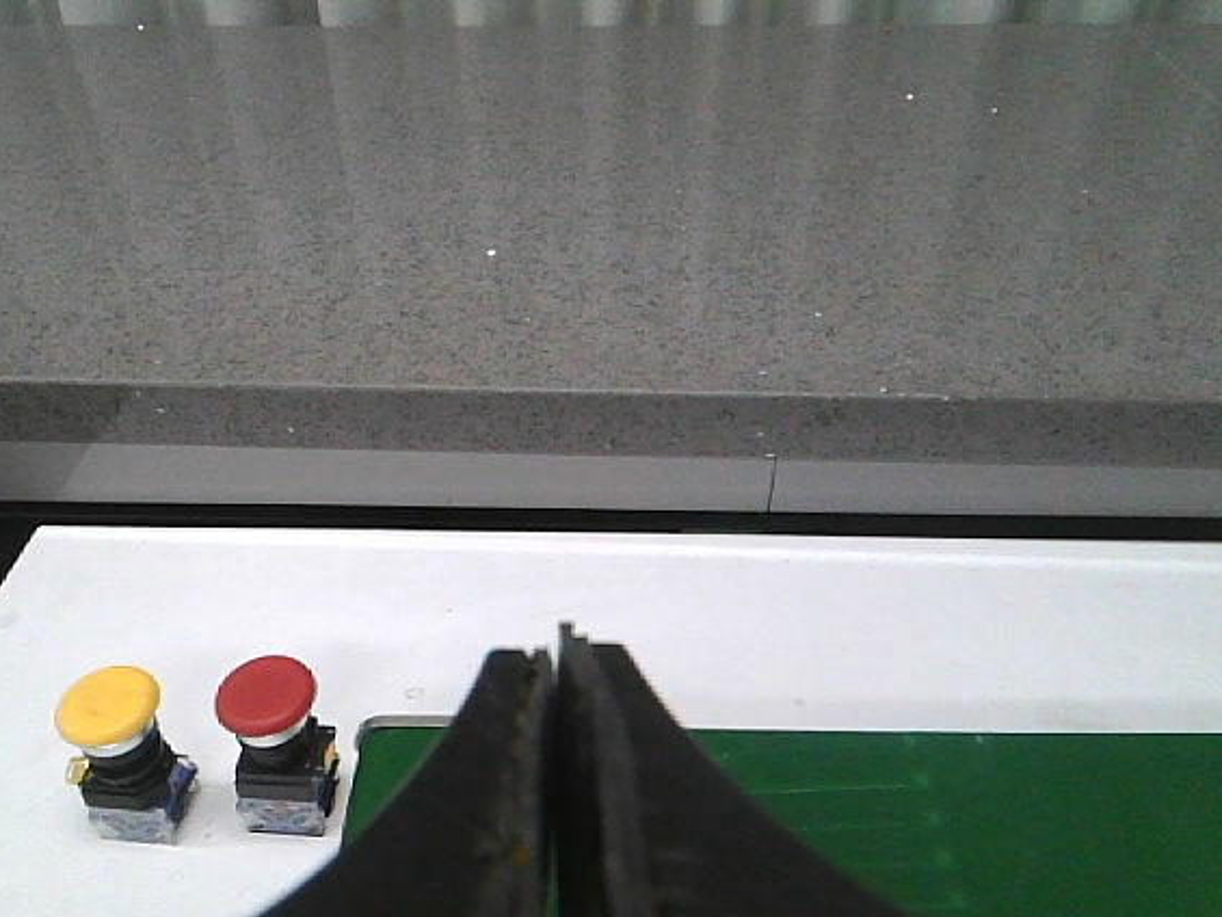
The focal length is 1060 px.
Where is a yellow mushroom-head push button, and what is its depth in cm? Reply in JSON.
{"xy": [137, 783], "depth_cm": 43.1}
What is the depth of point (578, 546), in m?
0.59
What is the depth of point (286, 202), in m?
0.72
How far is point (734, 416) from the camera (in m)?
0.54
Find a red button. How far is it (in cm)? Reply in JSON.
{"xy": [267, 693], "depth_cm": 41.8}
